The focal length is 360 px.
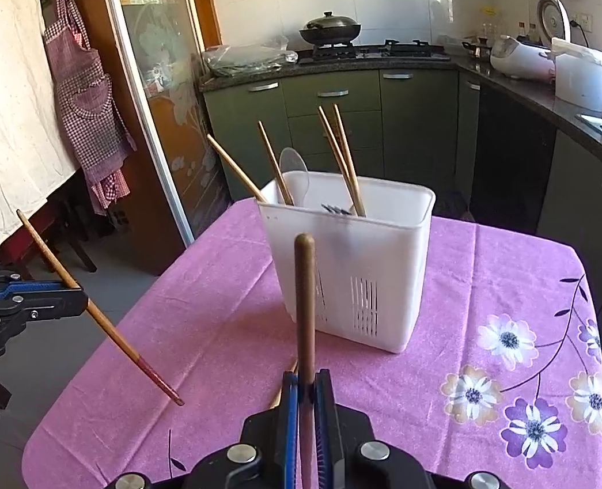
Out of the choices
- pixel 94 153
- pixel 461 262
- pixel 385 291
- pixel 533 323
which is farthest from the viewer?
pixel 94 153

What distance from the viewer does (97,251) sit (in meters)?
2.051

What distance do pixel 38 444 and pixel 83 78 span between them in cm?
124.1

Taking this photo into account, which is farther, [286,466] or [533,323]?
[533,323]

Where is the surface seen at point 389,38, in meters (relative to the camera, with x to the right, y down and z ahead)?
(0.535, -1.298, 1.888)

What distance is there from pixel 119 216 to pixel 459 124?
6.996 feet

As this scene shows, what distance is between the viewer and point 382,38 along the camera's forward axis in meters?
1.897

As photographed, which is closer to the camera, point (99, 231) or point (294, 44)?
point (294, 44)

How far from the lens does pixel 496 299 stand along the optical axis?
0.375m

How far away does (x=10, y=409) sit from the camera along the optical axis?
3.672ft

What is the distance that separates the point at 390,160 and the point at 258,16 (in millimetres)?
1213

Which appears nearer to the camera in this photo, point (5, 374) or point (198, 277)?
point (198, 277)

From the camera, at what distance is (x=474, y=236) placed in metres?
0.475

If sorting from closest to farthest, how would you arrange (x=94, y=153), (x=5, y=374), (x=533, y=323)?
1. (x=533, y=323)
2. (x=94, y=153)
3. (x=5, y=374)

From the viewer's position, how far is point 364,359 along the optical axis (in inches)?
13.36

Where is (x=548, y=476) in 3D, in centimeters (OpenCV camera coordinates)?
(21.6, 18.7, 19.9)

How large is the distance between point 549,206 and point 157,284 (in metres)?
1.051

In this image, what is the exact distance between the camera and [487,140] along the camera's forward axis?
51.50 inches

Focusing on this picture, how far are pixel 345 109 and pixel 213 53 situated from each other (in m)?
0.760

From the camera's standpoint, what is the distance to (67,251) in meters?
2.145

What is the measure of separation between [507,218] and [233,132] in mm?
1371

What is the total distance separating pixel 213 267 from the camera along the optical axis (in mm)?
501

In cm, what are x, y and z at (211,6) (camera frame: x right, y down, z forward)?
(-53.5, -150.1, 179.3)
